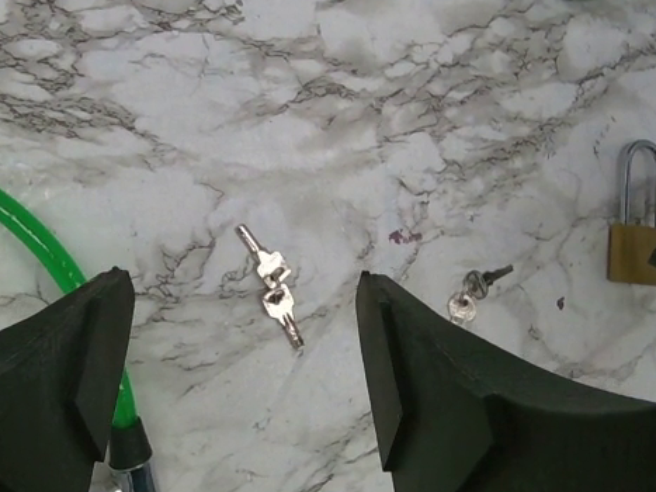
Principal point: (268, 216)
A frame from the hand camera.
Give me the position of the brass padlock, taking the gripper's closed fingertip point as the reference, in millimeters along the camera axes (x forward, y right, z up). (267, 283, -3)
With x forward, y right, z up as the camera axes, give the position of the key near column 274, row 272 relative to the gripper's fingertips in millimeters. (175, 10, -14)
